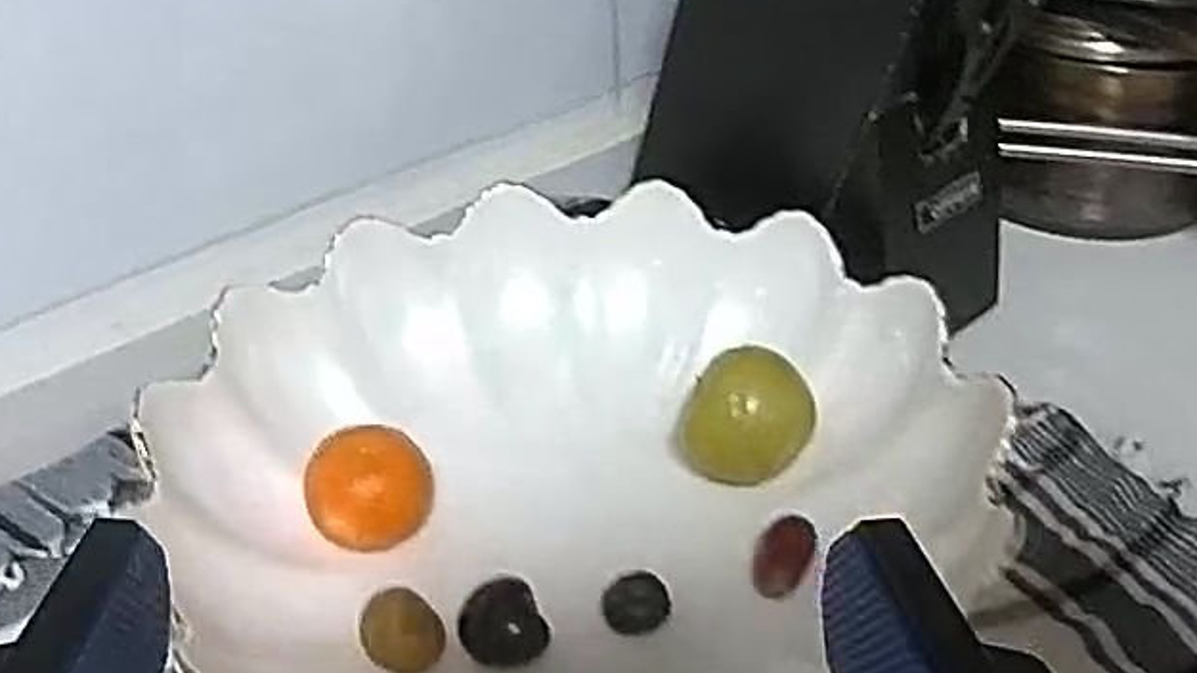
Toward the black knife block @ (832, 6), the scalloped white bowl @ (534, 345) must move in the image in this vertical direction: up.
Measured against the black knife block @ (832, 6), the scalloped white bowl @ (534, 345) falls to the left in the image.
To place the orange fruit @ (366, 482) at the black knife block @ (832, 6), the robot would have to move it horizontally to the right in the image.
